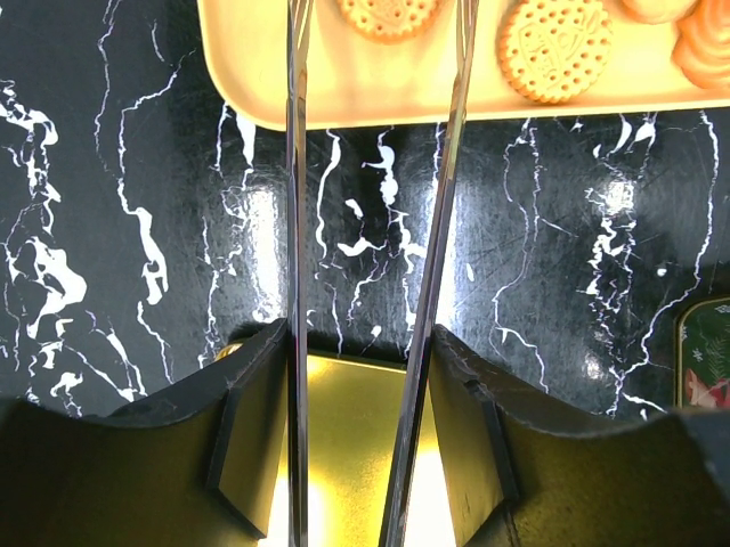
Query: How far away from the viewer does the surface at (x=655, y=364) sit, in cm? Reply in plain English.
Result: Measured from the camera, the surface at (x=655, y=364) is 25.0 centimeters away.
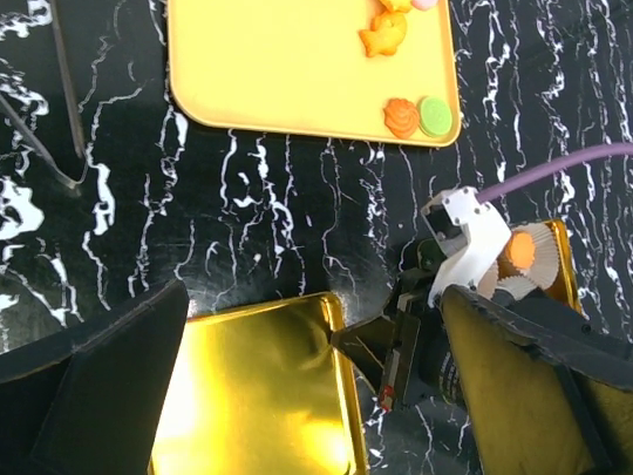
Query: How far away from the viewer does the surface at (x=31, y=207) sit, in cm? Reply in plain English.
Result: Measured from the camera, the surface at (x=31, y=207) is 31.3 centimeters away.
